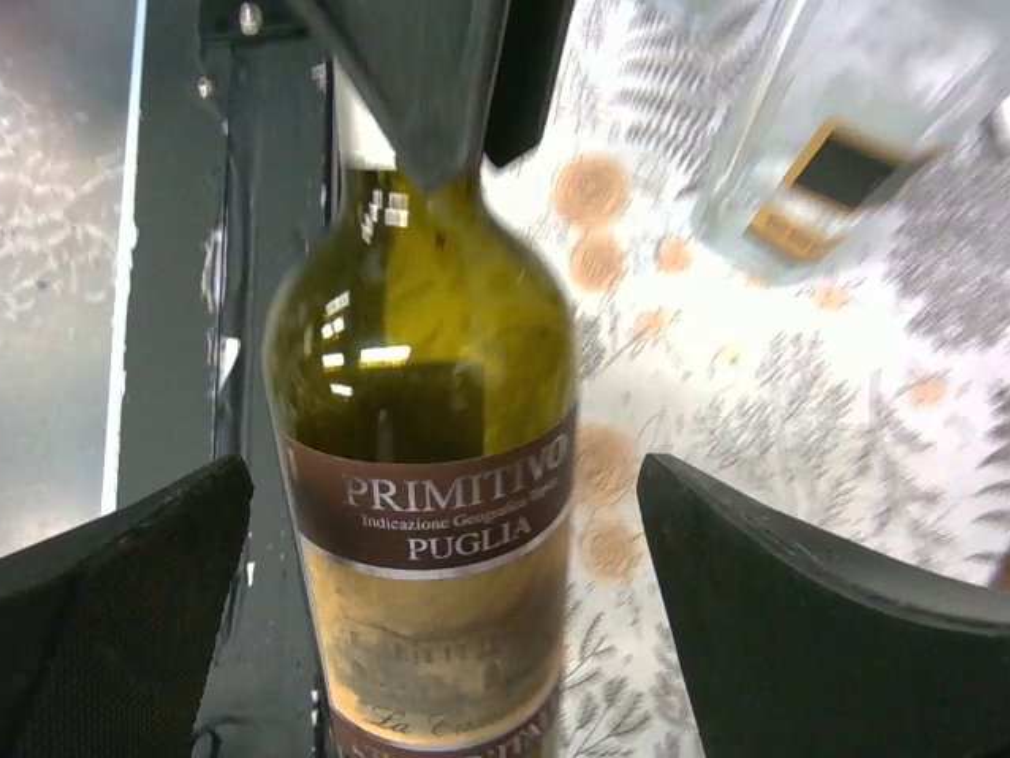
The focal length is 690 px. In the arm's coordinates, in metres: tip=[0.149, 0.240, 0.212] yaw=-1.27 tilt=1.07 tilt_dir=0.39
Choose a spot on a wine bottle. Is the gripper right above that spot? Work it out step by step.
Wine bottle: at (421, 371)
Where the gripper would land: (446, 470)
Error right in the image ~ -0.001 m
Error up in the image ~ 0.018 m
Image right, in the arm's axes = (cos(yaw), sin(yaw)) = (cos(-1.27), sin(-1.27)) = (0.296, -0.955)
Image up, in the arm's axes = (-sin(yaw), cos(yaw)) = (0.955, 0.296)
Move = error right * image right + error up * image up = -0.001 * (0.296, -0.955) + 0.018 * (0.955, 0.296) = (0.017, 0.006) m
Goal = tip + move = (0.149, 0.240) + (0.017, 0.006) = (0.166, 0.246) m
Length of the move = sqrt(0.017**2 + 0.006**2) = 0.018 m
Lined up (within 0.02 m)? 0.018 < 0.02, so yes
